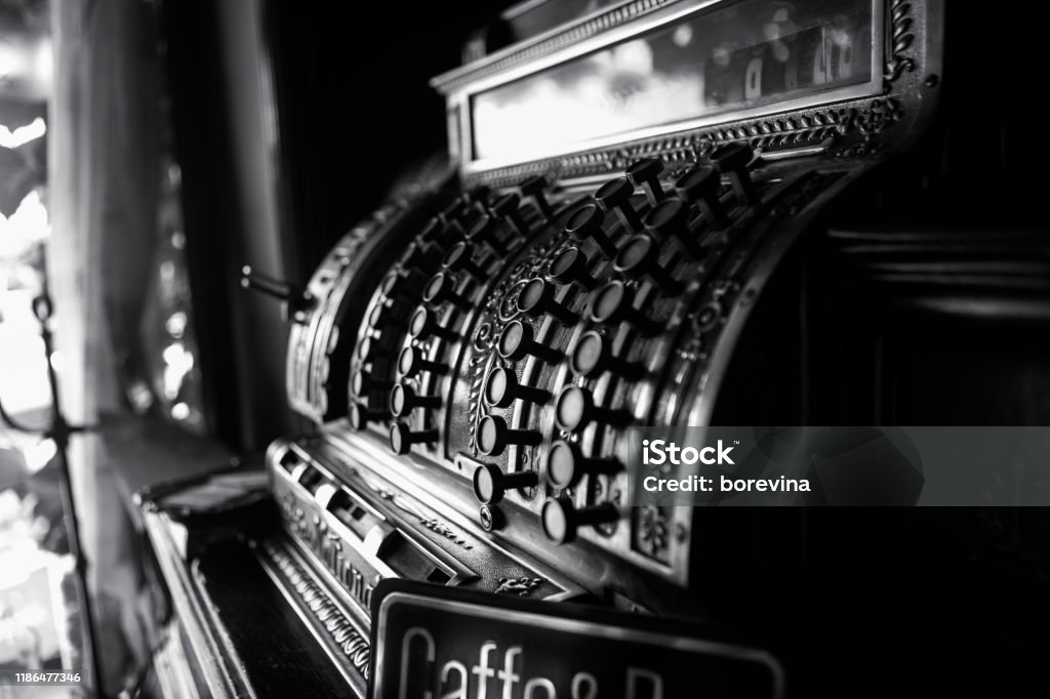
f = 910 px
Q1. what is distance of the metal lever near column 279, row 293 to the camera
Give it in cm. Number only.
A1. 90.4

